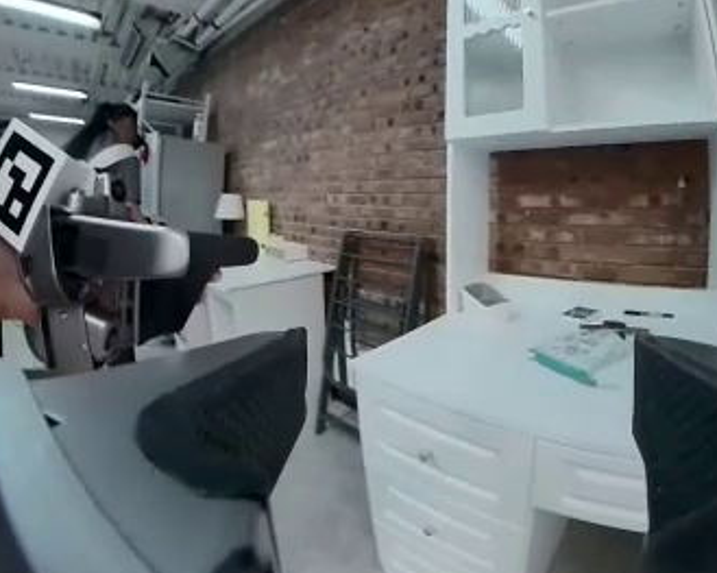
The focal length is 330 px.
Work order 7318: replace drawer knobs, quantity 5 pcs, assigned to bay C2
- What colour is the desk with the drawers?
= The desk is white.
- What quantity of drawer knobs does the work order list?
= 5 pcs
- How far back from the lens is point [184, 218]? (in m)
= 2.45
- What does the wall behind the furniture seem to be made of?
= It seems to be made of brick.
- Point [245, 5] and the small pouch at [587, 356]: which of them is farther from the lens?
= point [245, 5]
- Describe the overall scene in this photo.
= A desk with drawers and an overhead cabinet stands in a room, with a few small items and a packet on its top. A folded rack leans against the wall nearby, and a person stands in the background on the left. Parts of a gripper are visible in the foreground.
